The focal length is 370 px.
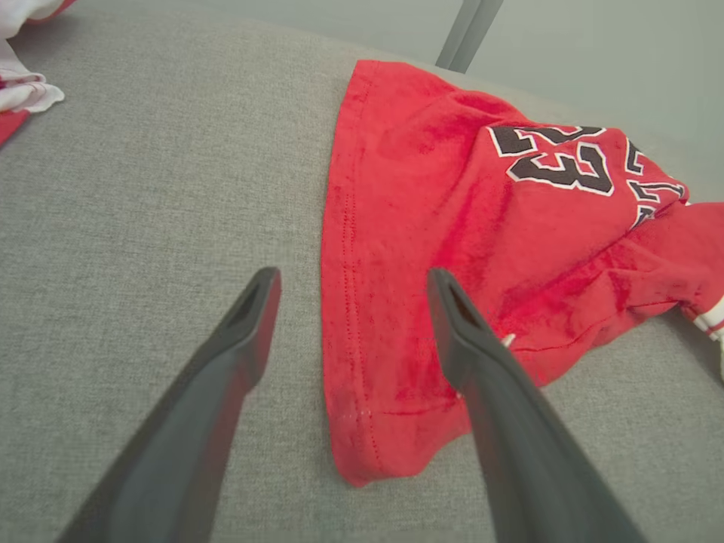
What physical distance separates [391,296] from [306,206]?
0.073 metres

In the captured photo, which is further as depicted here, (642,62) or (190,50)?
(642,62)

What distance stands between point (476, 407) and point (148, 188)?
191 millimetres

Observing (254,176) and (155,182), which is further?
(254,176)

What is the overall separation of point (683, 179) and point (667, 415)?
1.093 feet

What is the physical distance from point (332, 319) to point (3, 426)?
0.440 ft

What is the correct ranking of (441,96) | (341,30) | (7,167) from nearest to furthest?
(7,167), (441,96), (341,30)

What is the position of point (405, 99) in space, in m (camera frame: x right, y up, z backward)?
(0.035, 0.141, -0.298)

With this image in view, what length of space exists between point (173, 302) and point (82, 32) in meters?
0.245

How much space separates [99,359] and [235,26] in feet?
1.050

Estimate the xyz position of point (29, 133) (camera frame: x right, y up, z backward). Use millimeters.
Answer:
(-184, 76, -185)

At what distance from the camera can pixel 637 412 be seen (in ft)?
0.719

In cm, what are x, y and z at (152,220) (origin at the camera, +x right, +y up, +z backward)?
(-10.6, 2.6, -18.0)

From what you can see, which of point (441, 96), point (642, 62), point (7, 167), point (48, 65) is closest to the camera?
point (7, 167)

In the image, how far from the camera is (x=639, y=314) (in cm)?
23.8

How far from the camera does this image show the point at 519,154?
27.4 centimetres

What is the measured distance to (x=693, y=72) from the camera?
30.64 inches

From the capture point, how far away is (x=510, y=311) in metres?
0.210

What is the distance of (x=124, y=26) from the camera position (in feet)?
0.889

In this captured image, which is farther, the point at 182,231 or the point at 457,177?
the point at 457,177

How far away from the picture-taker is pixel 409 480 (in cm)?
16.3

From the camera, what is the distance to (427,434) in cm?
15.5

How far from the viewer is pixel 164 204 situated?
18.6 cm
